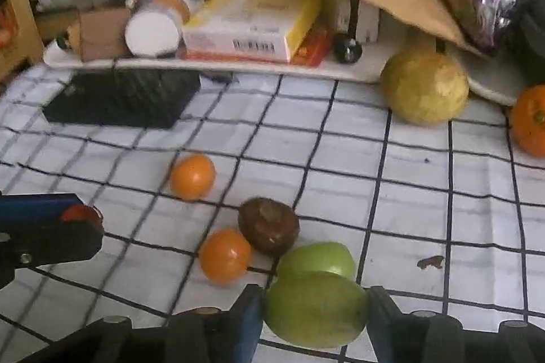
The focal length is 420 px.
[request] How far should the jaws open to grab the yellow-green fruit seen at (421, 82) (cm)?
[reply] 6.2cm.
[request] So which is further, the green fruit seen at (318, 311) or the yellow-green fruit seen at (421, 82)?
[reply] The yellow-green fruit.
